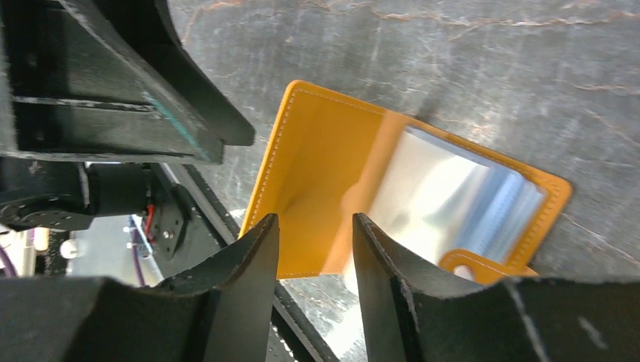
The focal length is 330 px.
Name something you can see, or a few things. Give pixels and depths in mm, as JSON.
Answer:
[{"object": "credit cards", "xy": [460, 200], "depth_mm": 157}]

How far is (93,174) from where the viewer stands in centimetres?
35.2

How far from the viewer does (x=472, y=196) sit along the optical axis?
6.04 inches

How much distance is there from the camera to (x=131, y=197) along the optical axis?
371 mm

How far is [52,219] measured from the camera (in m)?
0.31

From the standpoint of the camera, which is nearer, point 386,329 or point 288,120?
point 386,329

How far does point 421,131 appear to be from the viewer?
171mm

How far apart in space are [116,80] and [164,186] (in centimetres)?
25.7

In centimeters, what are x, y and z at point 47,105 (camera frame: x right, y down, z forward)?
(-11.4, -3.2, 13.6)

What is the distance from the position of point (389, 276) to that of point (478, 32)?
13.9 centimetres

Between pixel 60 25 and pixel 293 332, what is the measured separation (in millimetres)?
234

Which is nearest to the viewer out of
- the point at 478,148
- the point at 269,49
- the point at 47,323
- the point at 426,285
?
the point at 47,323

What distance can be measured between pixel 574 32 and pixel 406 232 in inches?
4.46

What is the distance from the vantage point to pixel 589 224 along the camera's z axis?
131 mm

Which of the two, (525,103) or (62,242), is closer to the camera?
(525,103)

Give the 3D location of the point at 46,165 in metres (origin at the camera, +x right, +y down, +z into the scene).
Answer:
(-0.259, -0.016, 0.307)

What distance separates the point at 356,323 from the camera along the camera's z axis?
0.21 meters

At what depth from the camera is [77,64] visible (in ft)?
0.44
